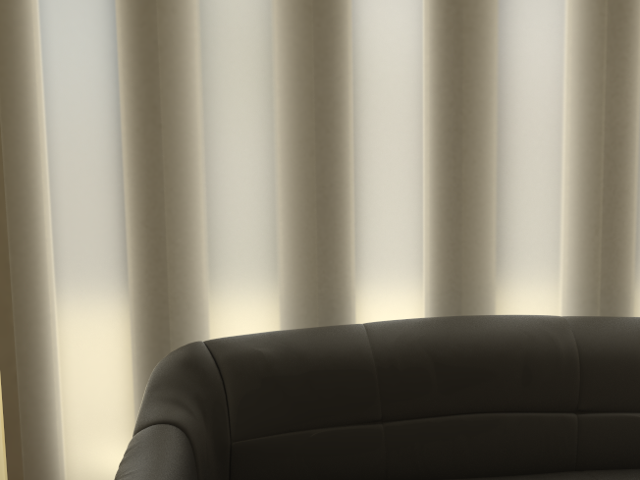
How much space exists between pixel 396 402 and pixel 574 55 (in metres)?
1.46

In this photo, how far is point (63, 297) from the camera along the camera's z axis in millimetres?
3161

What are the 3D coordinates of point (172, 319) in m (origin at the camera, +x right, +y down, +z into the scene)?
(-0.54, 0.29, 3.21)

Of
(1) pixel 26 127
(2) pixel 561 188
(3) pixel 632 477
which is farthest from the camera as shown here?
(2) pixel 561 188

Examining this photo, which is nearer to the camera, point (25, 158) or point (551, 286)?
point (25, 158)

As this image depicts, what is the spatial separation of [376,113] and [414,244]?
51 centimetres

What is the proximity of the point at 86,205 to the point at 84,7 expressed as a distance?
69cm

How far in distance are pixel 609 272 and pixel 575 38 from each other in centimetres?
89

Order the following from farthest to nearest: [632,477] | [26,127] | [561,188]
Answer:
[561,188] > [26,127] > [632,477]

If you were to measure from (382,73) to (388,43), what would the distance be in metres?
0.11

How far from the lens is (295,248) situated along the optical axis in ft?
10.6

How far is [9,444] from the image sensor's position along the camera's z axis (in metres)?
3.21

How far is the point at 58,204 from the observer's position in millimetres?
3128

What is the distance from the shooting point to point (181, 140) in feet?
10.3

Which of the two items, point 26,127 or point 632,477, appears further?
point 26,127

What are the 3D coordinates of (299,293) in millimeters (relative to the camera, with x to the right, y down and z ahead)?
(-75, 198, 3241)

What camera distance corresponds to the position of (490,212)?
3.28m

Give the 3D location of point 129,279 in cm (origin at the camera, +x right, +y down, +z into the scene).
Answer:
(-69, 14, 318)

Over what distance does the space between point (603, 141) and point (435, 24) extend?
78 centimetres

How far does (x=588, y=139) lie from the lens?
3285mm

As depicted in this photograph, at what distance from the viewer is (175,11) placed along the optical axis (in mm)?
3100

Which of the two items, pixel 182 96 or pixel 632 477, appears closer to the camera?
pixel 632 477

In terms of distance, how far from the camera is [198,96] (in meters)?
3.14
